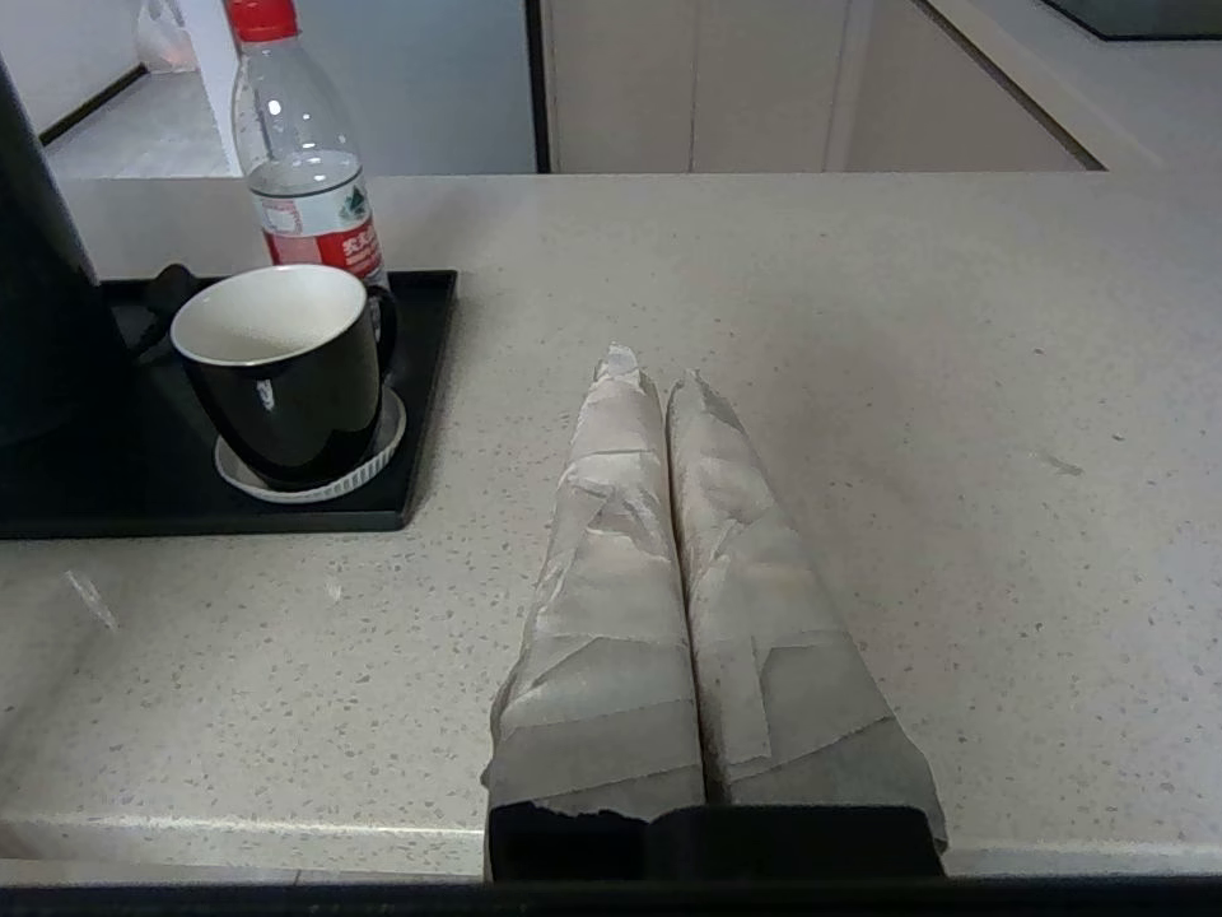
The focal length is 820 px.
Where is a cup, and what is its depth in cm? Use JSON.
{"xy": [285, 361], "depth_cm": 37.1}
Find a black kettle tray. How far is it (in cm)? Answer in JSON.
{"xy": [115, 479], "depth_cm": 43.6}
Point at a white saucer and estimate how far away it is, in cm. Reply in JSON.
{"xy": [239, 475], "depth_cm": 42.9}
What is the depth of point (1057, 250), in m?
0.609
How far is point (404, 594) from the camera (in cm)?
38.4
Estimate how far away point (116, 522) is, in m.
0.405
